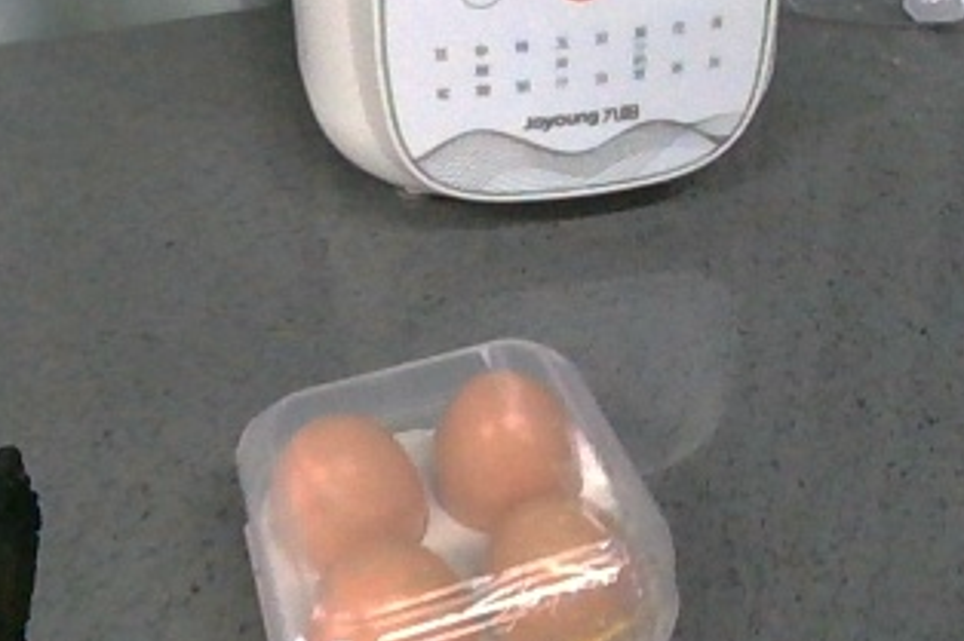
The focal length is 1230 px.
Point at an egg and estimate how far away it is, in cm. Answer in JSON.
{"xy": [501, 433], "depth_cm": 32.8}
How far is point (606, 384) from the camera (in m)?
0.433
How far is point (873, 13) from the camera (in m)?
0.666
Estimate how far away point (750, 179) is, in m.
0.541
